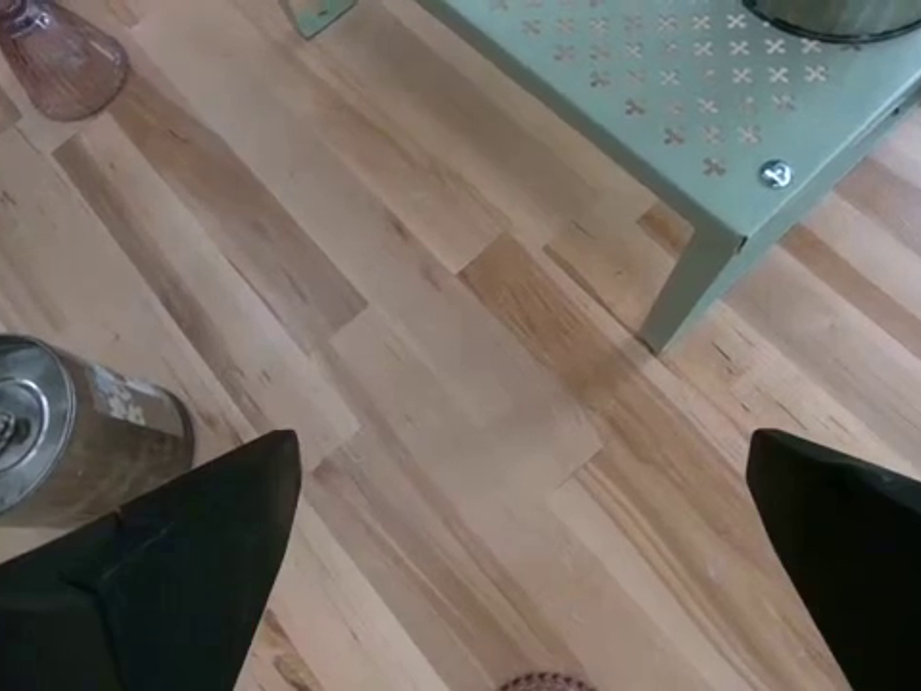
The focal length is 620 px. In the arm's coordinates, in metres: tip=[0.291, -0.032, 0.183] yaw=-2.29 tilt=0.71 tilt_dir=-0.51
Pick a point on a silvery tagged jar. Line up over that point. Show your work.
Silvery tagged jar: pixel (71, 432)
Spot straight below the gripper: (570, 519)
Gap right in the image ≈ -0.189 m
Gap up in the image ≈ 0.028 m
Image right, in the arm's axes = (cos(yaw), sin(yaw)) = (cos(-2.29), sin(-2.29)) = (-0.659, -0.752)
Image up, in the arm's axes = (-sin(yaw), cos(yaw)) = (0.752, -0.659)
Move = gap right × image right + gap up × image up = -0.189 × (-0.659, -0.752) + 0.028 × (0.752, -0.659) = (0.146, 0.124) m
Target = tip + move = (0.291, -0.032) + (0.146, 0.124) = (0.437, 0.092) m
Length of the move = √(0.146² + 0.124²) = 0.192 m
Lined up before moving (within 0.02 m)? 0.192 ≥ 0.02, so no
